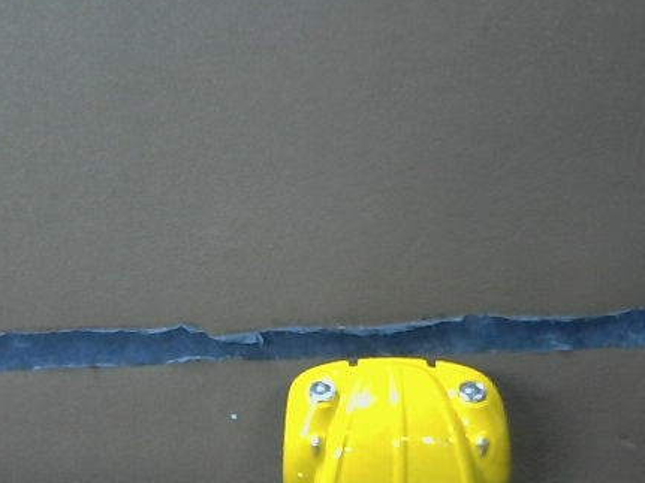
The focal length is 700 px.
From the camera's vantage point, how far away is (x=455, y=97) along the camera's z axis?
0.169 m

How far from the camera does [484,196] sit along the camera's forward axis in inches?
6.69

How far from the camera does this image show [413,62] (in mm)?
169

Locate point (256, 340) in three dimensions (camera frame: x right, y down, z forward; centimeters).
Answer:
(-1.6, 2.4, 17.2)

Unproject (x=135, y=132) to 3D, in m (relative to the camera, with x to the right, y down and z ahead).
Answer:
(-0.046, -0.027, 0.172)

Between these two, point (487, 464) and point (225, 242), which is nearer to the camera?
point (487, 464)

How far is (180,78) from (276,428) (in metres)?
0.089

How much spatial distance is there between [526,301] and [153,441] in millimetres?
98

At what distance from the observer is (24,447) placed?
17.6 cm

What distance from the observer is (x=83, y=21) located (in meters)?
0.171

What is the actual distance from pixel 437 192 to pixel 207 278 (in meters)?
0.061

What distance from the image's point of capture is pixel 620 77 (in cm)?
16.8

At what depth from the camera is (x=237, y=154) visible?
0.171 m

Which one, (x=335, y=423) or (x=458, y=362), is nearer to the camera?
(x=335, y=423)

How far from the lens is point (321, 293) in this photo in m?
0.172

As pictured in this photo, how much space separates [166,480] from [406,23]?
127 mm

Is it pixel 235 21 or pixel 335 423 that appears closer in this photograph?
pixel 335 423

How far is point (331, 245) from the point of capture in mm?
171

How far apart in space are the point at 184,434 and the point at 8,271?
0.059 meters

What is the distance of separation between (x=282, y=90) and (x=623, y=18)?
85 millimetres

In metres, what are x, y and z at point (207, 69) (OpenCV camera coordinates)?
(-0.028, -0.042, 0.170)
